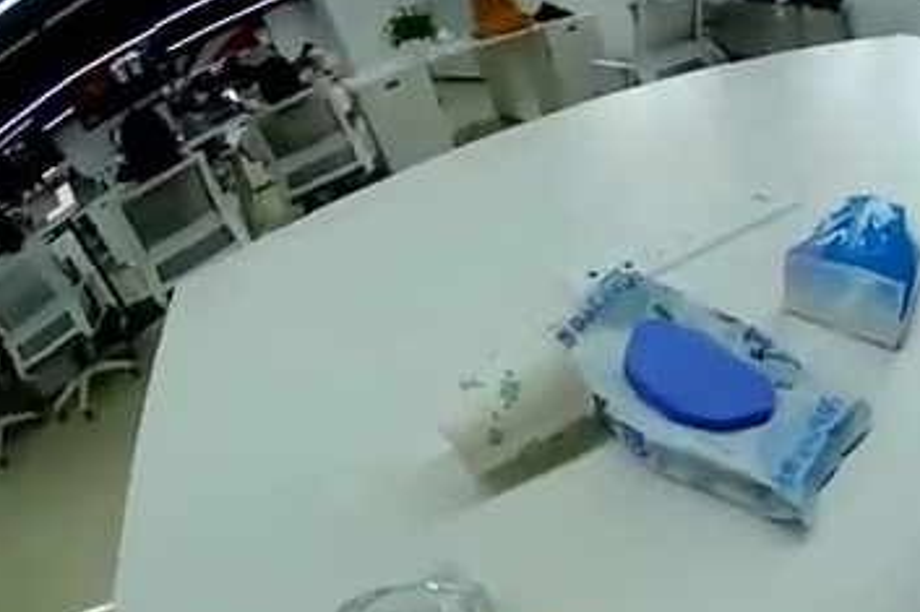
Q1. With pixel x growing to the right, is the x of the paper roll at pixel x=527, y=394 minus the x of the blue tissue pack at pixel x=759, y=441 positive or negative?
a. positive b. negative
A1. b

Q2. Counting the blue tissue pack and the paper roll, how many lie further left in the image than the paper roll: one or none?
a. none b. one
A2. a

